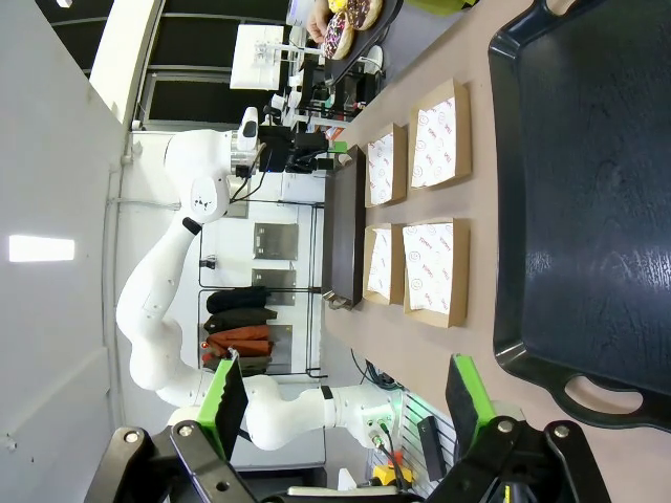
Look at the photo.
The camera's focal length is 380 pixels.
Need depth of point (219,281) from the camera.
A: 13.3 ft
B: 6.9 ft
A
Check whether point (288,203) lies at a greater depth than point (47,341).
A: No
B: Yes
B
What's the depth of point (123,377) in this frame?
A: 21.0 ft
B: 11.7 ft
B
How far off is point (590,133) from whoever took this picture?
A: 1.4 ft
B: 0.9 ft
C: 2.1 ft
B
